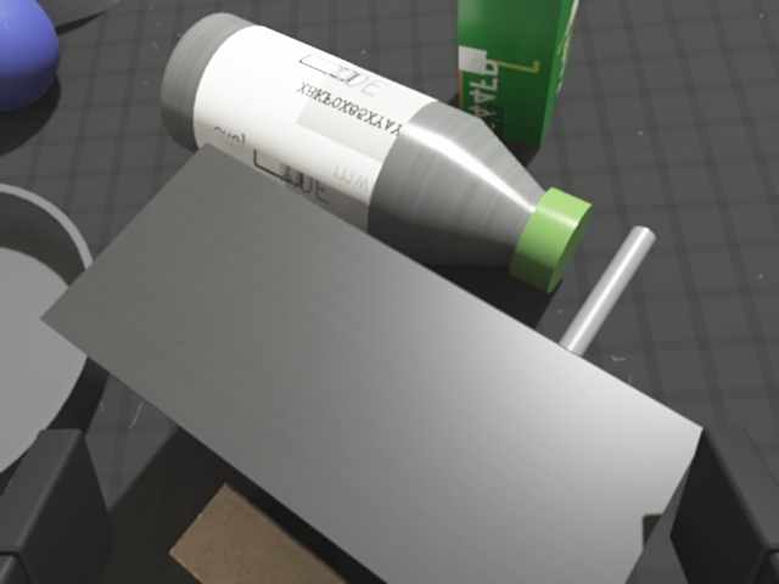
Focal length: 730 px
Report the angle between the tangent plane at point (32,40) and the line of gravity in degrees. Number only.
15
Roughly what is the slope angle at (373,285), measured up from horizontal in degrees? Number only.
0
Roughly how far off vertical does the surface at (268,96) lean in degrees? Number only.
69
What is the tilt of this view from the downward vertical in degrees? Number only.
26
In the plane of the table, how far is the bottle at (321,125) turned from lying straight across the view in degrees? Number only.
32
